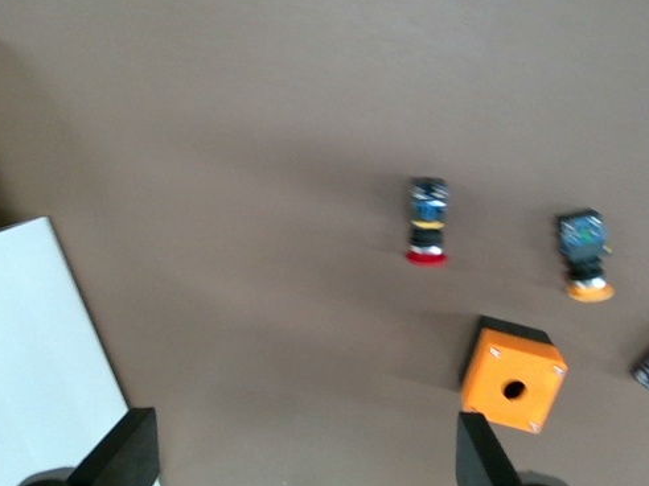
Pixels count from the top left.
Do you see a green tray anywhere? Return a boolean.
False
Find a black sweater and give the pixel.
This image doesn't seem to have a black sweater in it.
